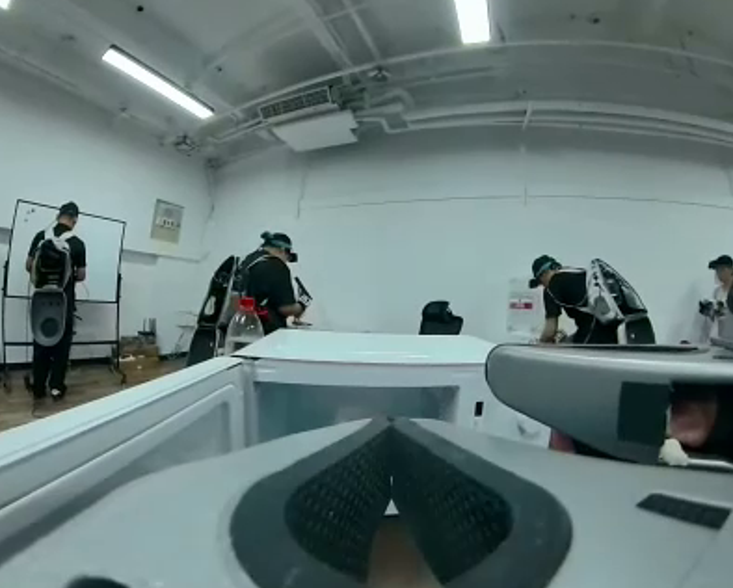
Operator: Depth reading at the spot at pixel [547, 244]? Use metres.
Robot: about 2.24 metres
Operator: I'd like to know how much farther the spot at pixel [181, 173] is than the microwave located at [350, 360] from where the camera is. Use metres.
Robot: about 3.09 metres
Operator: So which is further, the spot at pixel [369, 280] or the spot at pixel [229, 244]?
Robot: the spot at pixel [229, 244]
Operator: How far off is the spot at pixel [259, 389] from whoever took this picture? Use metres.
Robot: about 0.37 metres
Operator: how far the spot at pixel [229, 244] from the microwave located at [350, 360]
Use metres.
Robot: about 3.97 metres
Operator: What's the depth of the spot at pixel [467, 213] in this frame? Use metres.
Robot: about 2.55 metres
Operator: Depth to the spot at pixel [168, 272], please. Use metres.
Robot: about 3.49 metres
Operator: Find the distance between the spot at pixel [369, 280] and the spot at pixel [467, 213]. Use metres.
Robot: about 1.21 metres
